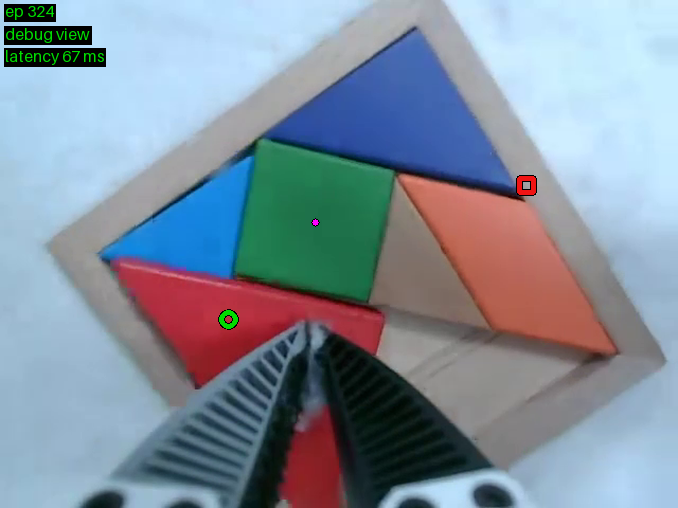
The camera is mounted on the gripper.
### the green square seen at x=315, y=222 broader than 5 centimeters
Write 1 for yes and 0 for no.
0

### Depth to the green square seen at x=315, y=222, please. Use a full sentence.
The distance from the camera to the green square seen at x=315, y=222 is 11.5 centimeters.

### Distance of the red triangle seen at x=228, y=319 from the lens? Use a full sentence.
The camera is separated from the red triangle seen at x=228, y=319 by 12.1 centimeters.

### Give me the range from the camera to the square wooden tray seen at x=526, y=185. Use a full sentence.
Relative to the camera, the square wooden tray seen at x=526, y=185 sits at a depth of 11.5 centimeters.

